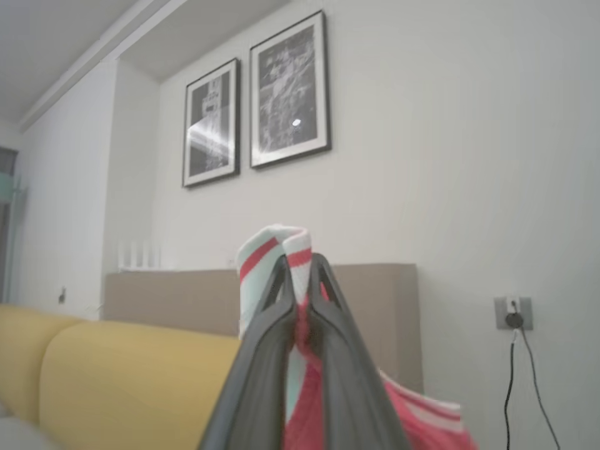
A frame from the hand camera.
Ranking the point at (273,16) and the point at (427,150) by depth, the farther comes out as the point at (273,16).
The point at (60,32) sits 178 centimetres from the camera.
In this photo, of the point at (22,137) and the point at (57,50), the one closer to the camera is the point at (57,50).
Given the point at (231,143) and the point at (119,60), the farther one from the lens is the point at (119,60).
